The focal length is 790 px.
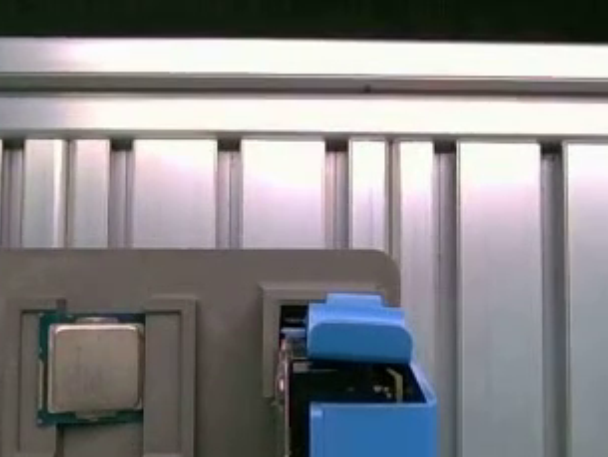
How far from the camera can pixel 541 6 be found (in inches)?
44.40

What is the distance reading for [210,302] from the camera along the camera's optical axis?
0.906ft

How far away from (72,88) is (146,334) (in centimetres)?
9.7

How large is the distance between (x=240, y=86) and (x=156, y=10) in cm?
87.2

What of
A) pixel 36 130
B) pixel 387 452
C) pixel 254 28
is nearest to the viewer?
pixel 387 452

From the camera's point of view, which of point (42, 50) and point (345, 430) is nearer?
point (345, 430)

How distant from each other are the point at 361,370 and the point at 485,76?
18.2 centimetres

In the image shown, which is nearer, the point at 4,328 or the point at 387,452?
the point at 387,452

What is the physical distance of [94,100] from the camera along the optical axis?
290 mm

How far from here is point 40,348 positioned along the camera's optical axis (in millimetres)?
263

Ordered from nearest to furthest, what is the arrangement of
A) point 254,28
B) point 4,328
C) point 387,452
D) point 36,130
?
point 387,452 < point 4,328 < point 36,130 < point 254,28

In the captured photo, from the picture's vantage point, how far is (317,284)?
0.911ft

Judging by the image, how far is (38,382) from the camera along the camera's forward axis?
263 millimetres

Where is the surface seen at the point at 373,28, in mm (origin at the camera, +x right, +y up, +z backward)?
(97, 279, -1115)

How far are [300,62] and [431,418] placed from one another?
18.8cm

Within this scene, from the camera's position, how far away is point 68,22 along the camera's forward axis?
1.100 meters

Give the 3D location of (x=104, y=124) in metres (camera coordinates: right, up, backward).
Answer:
(-0.073, 0.038, -0.288)

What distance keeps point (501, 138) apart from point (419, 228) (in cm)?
4.6

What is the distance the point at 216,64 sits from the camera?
290 millimetres

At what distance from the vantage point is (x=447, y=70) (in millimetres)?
293

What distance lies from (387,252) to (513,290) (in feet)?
0.156

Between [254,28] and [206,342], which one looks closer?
[206,342]

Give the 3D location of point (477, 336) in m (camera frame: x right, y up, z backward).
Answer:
(0.063, -0.039, -0.286)
